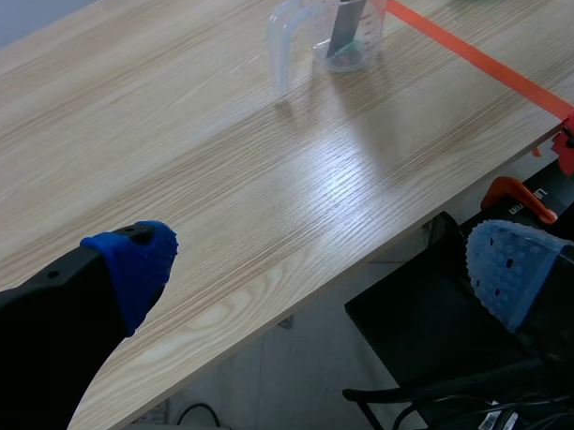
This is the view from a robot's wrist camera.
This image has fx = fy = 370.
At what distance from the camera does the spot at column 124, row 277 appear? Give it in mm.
Approximately 89 millimeters.

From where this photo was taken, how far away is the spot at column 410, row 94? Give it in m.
Approximately 0.367 meters.

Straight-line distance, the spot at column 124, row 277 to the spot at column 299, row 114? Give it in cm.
Approximately 31.8 centimeters.

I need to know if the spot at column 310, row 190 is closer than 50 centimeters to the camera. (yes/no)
Yes.

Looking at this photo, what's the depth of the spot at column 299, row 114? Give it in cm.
Approximately 38.0 centimeters.

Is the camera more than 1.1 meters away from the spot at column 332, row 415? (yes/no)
No.

